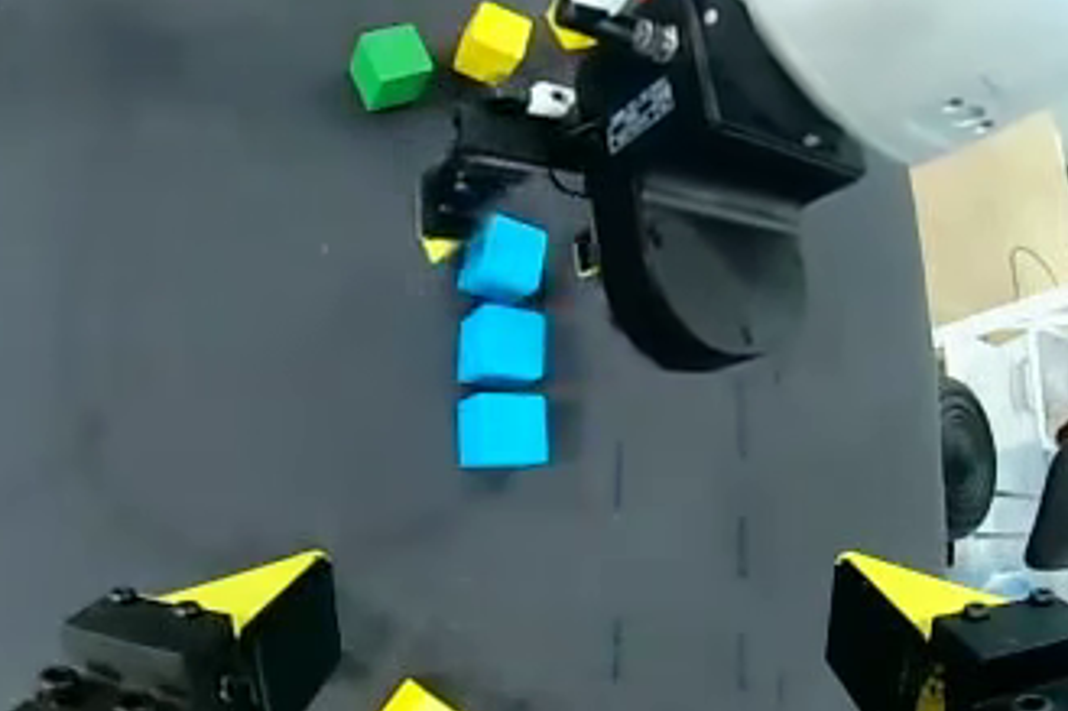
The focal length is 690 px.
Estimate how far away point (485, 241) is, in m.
0.306
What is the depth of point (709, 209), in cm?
18.4
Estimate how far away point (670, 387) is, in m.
0.374
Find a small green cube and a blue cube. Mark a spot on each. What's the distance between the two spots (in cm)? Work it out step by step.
Small green cube: at (387, 63), depth ≈ 30.2 cm
Blue cube: at (498, 420), depth ≈ 28.7 cm
Difference in the image plane ≈ 17.6 cm
Depth difference = 30.2 − 28.7 = 1.5 cm
Total distance = √(difference in the image plane² + depth difference²) = √(17.6² + 1.5²) = 17.7 cm
